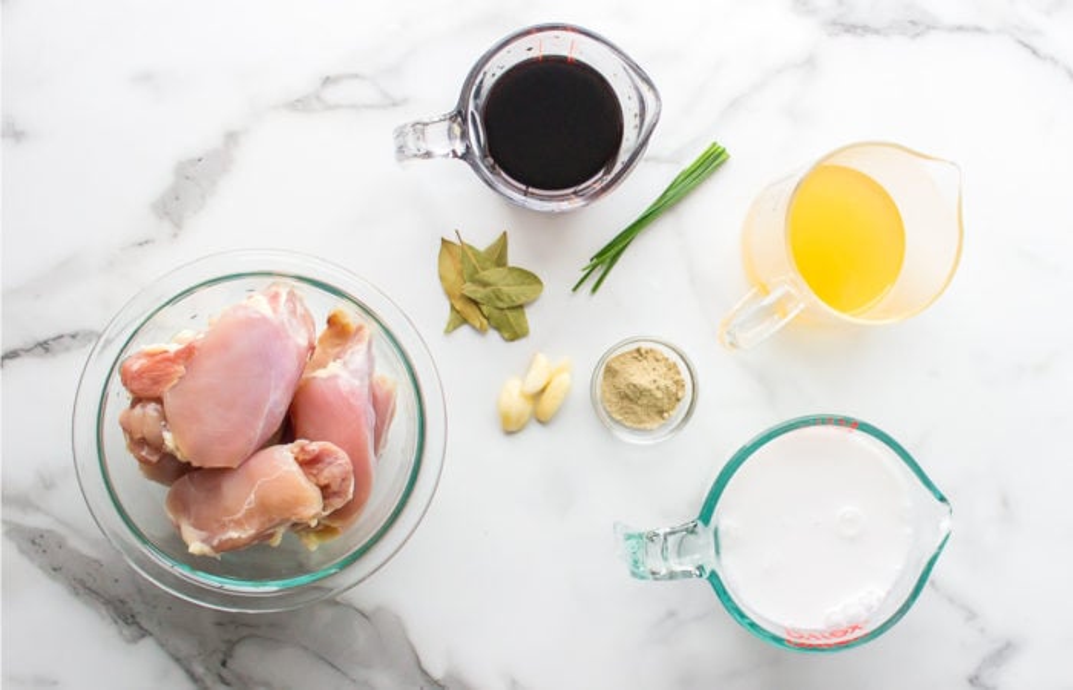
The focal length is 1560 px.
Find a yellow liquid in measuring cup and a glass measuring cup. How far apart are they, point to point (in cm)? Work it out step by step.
Yellow liquid in measuring cup: pixel (846, 238), depth ≈ 90.5 cm
Glass measuring cup: pixel (807, 535), depth ≈ 87.0 cm
Difference in the image plane ≈ 17.1 cm
Depth difference = 90.5 - 87.0 = 3.5 cm
Straight-line distance = √(difference in the image plane² + depth difference²) = √(17.1² + 3.5²) = 17.5 cm
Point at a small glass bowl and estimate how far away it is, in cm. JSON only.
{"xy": [259, 561], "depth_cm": 85.7}
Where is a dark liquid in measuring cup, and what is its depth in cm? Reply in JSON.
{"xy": [552, 123], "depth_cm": 89.1}
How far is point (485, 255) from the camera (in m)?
0.916
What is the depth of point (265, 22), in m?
0.916
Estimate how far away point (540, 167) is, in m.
0.891
